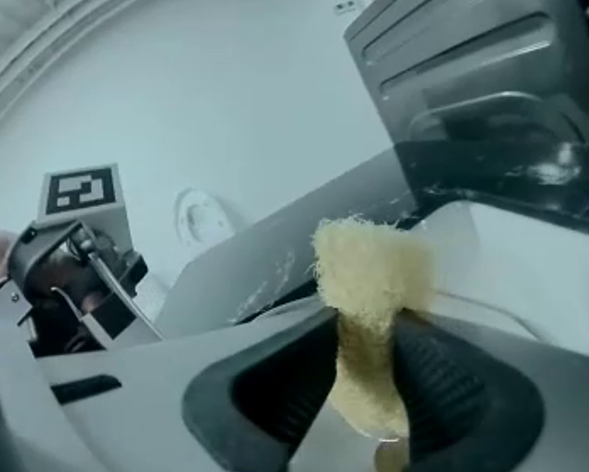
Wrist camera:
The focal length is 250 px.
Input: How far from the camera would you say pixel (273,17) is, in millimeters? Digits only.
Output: 1673
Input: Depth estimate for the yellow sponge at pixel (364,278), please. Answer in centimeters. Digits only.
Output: 10
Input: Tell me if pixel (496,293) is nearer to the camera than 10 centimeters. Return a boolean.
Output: false
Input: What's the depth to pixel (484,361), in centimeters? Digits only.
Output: 6
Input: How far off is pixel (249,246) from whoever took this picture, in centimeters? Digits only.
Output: 40
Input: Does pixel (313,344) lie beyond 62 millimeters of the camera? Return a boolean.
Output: true
